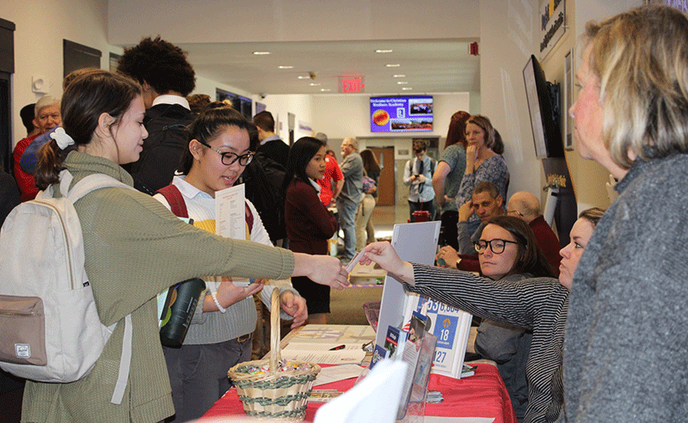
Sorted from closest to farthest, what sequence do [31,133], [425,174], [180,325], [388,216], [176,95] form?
[180,325], [176,95], [31,133], [425,174], [388,216]

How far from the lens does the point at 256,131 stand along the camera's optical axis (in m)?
2.76

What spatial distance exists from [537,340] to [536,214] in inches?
74.7

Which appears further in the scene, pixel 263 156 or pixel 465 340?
pixel 263 156

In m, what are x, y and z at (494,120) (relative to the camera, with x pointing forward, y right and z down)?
(6.62, 1.55, -0.93)

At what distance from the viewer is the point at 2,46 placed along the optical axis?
5.48 meters

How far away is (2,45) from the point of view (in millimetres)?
5473

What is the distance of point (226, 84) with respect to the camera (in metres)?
12.5

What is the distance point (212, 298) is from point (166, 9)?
5951mm

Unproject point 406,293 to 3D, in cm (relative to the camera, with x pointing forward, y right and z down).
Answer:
(222, 21, 28)

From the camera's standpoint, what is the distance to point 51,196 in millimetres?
1612

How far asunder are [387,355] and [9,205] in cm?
192

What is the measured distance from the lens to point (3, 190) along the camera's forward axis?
2787mm

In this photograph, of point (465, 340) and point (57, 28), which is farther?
point (57, 28)

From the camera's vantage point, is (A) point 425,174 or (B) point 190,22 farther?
(A) point 425,174

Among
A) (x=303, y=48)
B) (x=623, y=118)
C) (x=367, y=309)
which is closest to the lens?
(x=623, y=118)

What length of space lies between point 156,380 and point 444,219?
471cm

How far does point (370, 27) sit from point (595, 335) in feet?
22.0

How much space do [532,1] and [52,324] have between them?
5.65 meters

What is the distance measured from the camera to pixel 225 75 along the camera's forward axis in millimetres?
11148

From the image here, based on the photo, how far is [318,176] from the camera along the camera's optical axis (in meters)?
4.53

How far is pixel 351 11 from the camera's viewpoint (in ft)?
23.6

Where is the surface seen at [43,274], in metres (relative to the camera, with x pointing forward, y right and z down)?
(1.46, -0.68, 0.14)
